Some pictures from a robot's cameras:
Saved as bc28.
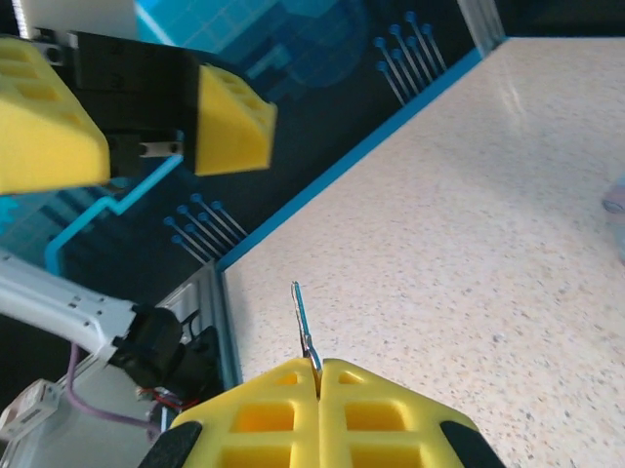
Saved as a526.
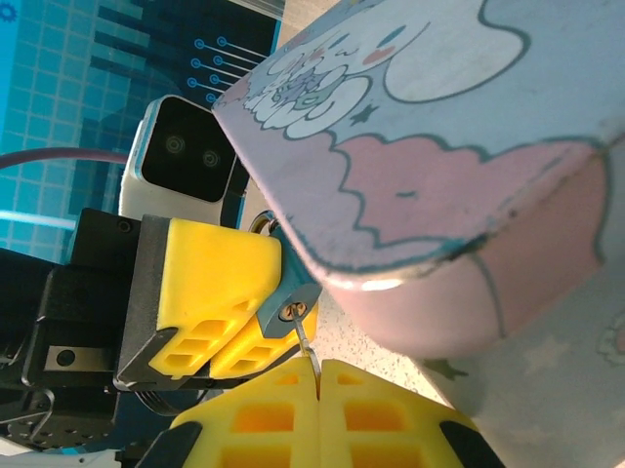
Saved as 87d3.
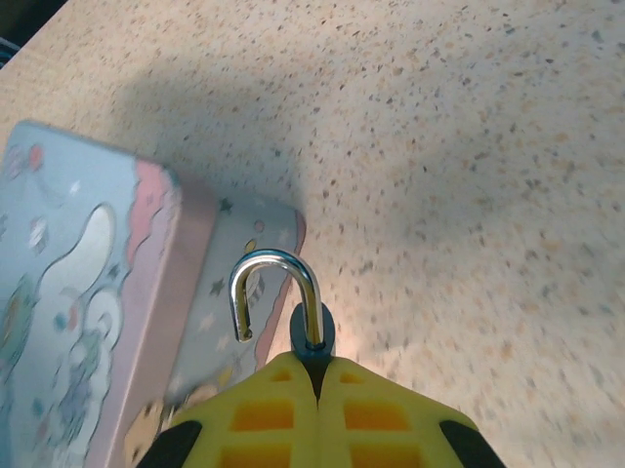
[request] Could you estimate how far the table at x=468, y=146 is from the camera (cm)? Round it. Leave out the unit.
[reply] 14
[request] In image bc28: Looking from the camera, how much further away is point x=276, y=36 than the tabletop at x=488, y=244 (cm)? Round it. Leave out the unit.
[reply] 24
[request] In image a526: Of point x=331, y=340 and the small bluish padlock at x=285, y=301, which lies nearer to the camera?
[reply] small bluish padlock at x=285, y=301
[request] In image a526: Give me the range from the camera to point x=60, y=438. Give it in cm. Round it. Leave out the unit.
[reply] 24
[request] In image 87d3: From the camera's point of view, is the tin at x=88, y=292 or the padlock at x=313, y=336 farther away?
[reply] tin
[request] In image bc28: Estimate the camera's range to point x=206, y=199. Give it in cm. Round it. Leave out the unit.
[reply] 77
